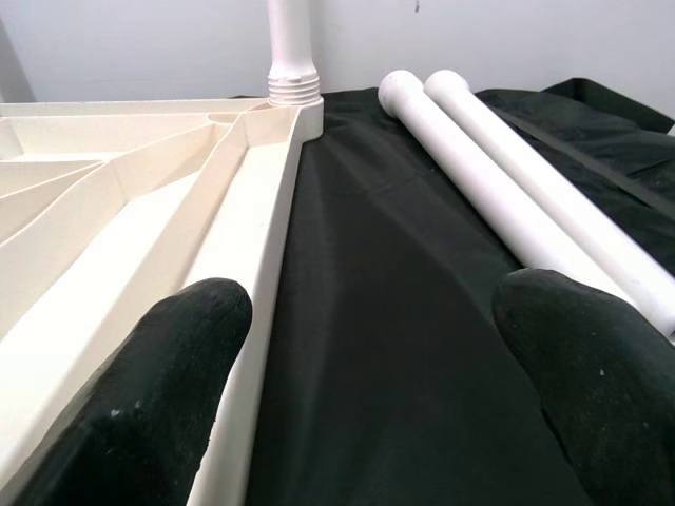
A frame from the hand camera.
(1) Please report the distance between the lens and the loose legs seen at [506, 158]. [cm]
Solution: About 30.7 centimeters.
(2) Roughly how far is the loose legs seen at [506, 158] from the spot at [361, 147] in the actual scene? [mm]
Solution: About 117 millimeters.
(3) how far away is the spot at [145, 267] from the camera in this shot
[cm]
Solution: About 18.4 centimeters.
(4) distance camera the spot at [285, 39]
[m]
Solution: About 0.378 meters.
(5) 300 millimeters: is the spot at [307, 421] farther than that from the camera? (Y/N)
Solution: N.
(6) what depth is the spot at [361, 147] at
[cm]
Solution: About 35.9 centimeters.
